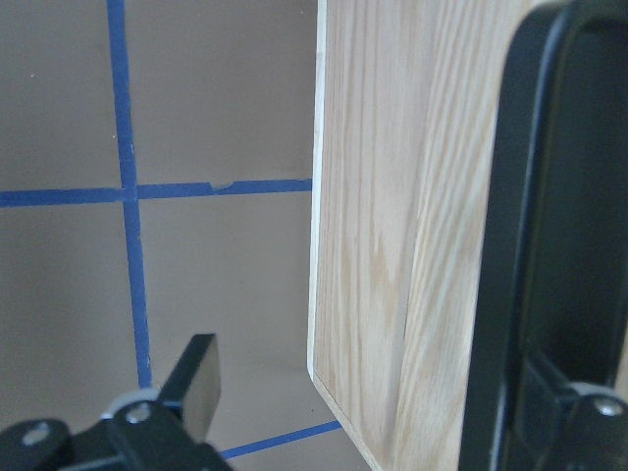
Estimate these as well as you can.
> How far into the scene is the point at (336, 425), counting from the camera, in millimetres? Tell me briefly.
The point at (336, 425) is at a depth of 438 millimeters.
> depth from camera for the point at (290, 18)
(Unit: millimetres) Answer in a sentence.
The camera's distance to the point at (290, 18) comes out to 314 millimeters.
> Need depth of the point at (610, 301) from the camera. (Unit: millimetres) Answer in a sentence.
Along the camera's viewing axis, the point at (610, 301) is 127 millimeters out.
